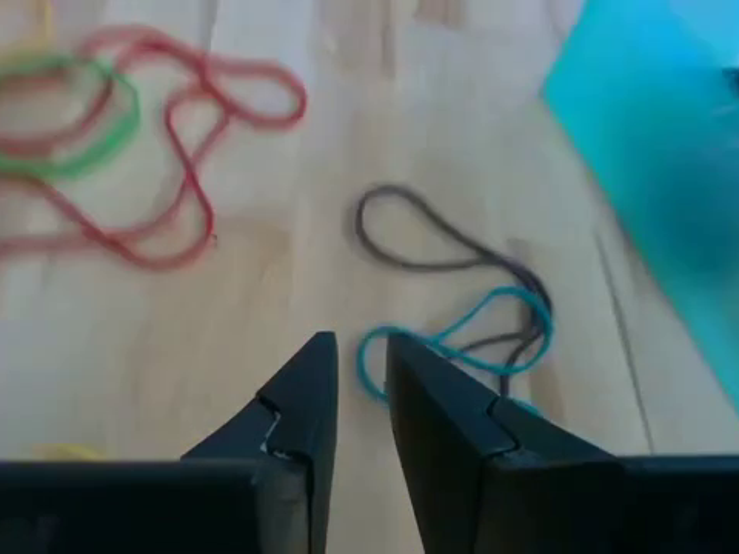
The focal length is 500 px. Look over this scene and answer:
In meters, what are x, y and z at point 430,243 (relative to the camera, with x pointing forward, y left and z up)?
(0.199, -0.023, 0.013)

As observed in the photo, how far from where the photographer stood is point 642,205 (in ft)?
0.73

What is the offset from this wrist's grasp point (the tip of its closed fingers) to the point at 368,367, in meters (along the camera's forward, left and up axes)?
(0.059, 0.001, -0.012)

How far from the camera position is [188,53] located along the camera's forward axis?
0.687 feet

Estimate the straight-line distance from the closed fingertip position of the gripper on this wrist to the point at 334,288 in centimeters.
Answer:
7.1

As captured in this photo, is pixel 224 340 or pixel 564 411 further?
pixel 564 411

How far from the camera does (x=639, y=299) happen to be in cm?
21.6

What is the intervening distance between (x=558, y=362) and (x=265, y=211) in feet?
0.40

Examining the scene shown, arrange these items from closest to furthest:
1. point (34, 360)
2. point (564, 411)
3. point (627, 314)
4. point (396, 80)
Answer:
point (34, 360) < point (564, 411) < point (627, 314) < point (396, 80)

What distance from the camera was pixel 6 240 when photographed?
0.15m

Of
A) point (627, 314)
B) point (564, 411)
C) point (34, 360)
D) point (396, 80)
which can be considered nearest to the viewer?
point (34, 360)

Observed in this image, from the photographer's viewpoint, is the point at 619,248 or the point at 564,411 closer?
the point at 564,411

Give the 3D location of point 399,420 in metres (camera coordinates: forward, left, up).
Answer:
(0.098, -0.006, -0.028)

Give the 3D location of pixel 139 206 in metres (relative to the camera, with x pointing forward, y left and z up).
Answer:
(0.170, 0.082, 0.025)

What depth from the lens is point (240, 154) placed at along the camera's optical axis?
0.19 metres

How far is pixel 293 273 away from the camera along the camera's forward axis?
17.6cm

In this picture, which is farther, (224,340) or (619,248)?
(619,248)

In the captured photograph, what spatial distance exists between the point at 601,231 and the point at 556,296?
0.148 feet

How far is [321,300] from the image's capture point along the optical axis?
174mm

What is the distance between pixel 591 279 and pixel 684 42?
92mm

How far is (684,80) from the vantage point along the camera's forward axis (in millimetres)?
193

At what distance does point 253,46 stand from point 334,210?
9.2 cm

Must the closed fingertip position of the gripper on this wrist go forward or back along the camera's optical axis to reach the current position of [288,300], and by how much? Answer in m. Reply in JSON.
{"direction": "forward", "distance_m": 0.061}

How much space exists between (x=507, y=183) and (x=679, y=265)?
2.97 inches

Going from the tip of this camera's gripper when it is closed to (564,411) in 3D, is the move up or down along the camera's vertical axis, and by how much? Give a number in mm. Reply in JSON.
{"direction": "down", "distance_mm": 29}

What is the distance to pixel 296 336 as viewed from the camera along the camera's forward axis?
16.6 cm

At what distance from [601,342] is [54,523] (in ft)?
0.66
